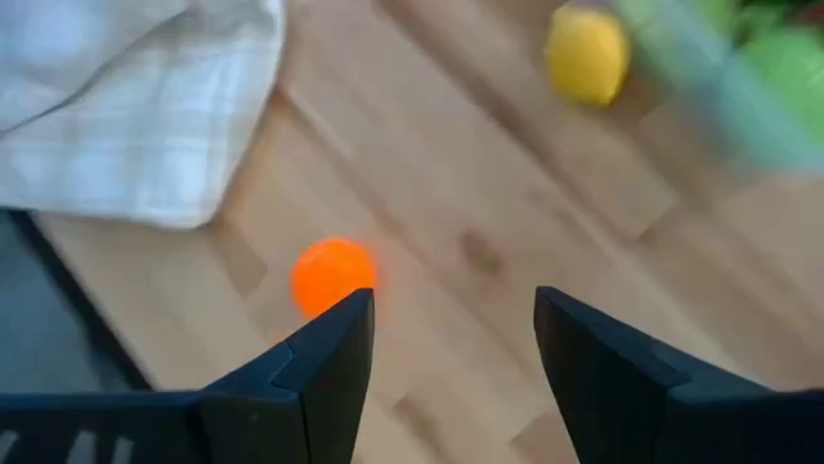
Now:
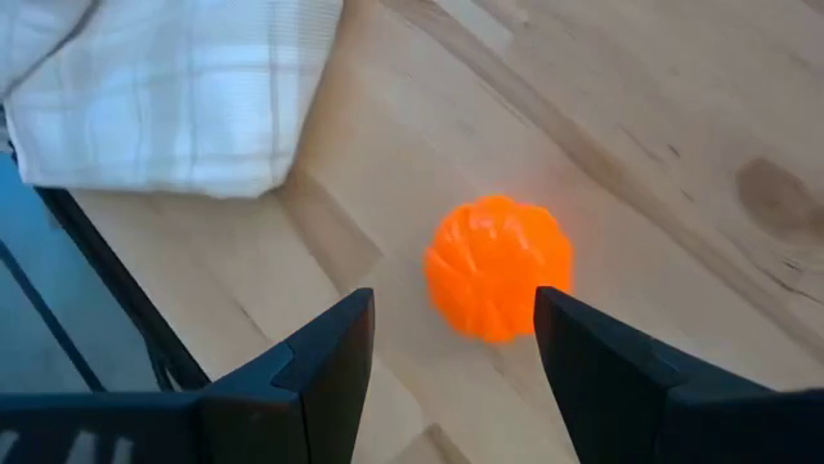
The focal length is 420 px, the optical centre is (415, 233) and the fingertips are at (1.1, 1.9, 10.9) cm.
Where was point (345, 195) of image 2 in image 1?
[250, 233]
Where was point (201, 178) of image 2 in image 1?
[154, 215]
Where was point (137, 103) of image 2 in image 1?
[111, 161]
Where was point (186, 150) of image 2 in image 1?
[145, 195]
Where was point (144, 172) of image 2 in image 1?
[111, 207]
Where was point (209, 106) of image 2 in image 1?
[165, 170]
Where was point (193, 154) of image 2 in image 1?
[150, 198]
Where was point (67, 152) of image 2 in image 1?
[47, 186]
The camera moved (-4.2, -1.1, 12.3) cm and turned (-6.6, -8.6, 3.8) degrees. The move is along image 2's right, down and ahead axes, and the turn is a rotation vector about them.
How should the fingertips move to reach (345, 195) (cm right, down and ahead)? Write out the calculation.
Match in image 1: (250, 233)
Lens distortion: small
With the camera's turn undone = (250, 233) rotated by (6.6, 8.6, -3.8) degrees = (317, 194)
Disparity in x = 317 - 345 = -28 px
Pixels from centre = 317 - 415 = -98 px
Depth = (focal length * move right - pixels from centre * move ahead) / disparity = (420 * (-4.2) - (-98) * 12.3) / (-28) = (-1764 - (-1205.4)) / (-28) = -558.6 / (-28) = 19.9 cm
Right of the camera = (x - centre x) * depth / focal length = (345 - 415) * 19.9 / 420 = -3.3 cm
Down from the camera = (y - centre y) * depth / focal length = (195 - 233) * 19.9 / 420 = -1.8 cm
Offset = (right, down, depth) - fingertips = (-3.3, -1.8, 19.9) - (1.1, 1.9, 10.9) = (-4.4, -3.7, 9.0) cm
If I closed now, would that point be between the fingertips? no
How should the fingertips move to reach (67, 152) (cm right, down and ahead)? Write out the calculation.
Match in image 1: (47, 186)
Lens distortion: small
With the camera's turn undone = (47, 186) rotated by (6.6, 8.6, -3.8) degrees = (138, 164)
Disparity in x = 138 - 67 = 71 px
Pixels from centre = 138 - 415 = -277 px
Depth = (focal length * move right - pixels from centre * move ahead) / disparity = (420 * (-4.2) - (-277) * 12.3) / 71 = (-1764 - (-3407.1)) / 71 = 1643.1 / 71 = 23.1 cm
Right of the camera ~ -19.4 cm
Down from the camera ~ -4.5 cm
Offset = (right, down, depth) - fingertips = (-19.4, -4.5, 23.1) - (1.1, 1.9, 10.9) = (-20.5, -6.4, 12.2) cm
If I closed now, would that point be between the fingertips? no
